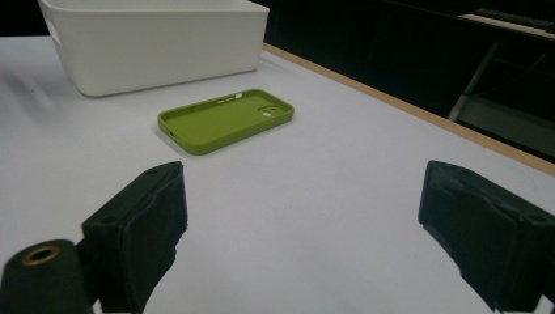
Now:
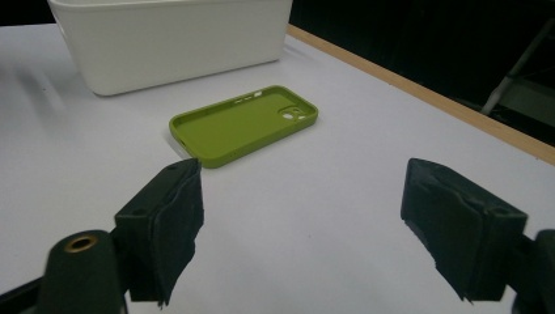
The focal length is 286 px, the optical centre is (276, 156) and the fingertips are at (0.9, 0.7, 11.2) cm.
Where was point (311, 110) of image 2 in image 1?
[287, 108]
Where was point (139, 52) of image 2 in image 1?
[128, 56]
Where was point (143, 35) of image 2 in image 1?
[132, 41]
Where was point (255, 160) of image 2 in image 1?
[239, 148]
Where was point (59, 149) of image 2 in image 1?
[50, 141]
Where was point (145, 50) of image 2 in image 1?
[134, 54]
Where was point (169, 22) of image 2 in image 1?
[157, 30]
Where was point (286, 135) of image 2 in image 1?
[266, 128]
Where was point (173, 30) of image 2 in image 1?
[160, 37]
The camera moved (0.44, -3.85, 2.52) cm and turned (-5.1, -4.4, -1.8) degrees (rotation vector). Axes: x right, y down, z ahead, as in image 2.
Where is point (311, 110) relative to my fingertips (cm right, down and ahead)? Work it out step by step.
In image 1: (287, 108)
Lens distortion: small
Without the rotation = (287, 108) rotated by (5.1, 4.4, 1.8) degrees = (311, 82)
Parallax in y = 82 - 110 = -28 px
Pixels from centre = 82 - 156 = -74 px
Depth = (focal length * move down - pixels from centre * move ahead) / parallax = (286 * (-3.85) - (-74) * 2.52) / (-28) = (-1101.1 - (-186.48)) / (-28) = -914.62 / (-28) = 32.7 cm
Right of the camera = (x - centre x) * depth / focal length = (311 - 276) * 32.7 / 286 = 4.0 cm
Down from the camera = (y - centre y) * depth / focal length = (110 - 156) * 32.7 / 286 = -5.3 cm
From the fingertips = (right, down, depth) - fingertips = (4.0, -5.3, 32.7) - (0.9, 0.7, 11.2) = (3.1, -6.0, 21.5) cm
Would the fingertips close on that exact spot? no
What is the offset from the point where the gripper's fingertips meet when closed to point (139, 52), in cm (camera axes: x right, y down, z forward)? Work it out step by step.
In image 1: (128, 56)
Lens distortion: small
Without the rotation = (128, 56) rotated by (5.1, 4.4, 1.8) degrees = (154, 26)
Parallax in y = 26 - 52 = -26 px
Pixels from centre = 26 - 156 = -130 px
Depth = (focal length * move down - pixels from centre * move ahead) / parallax = (286 * (-3.85) - (-130) * 2.52) / (-26) = (-1101.1 - (-327.6)) / (-26) = -773.5 / (-26) = 29.8 cm
Right of the camera ~ -14.4 cm
Down from the camera ~ -10.9 cm
From the fingertips = (right, down, depth) - fingertips = (-14.4, -10.9, 29.8) - (0.9, 0.7, 11.2) = (-15.3, -11.6, 18.6) cm
Would the fingertips close on that exact spot? no
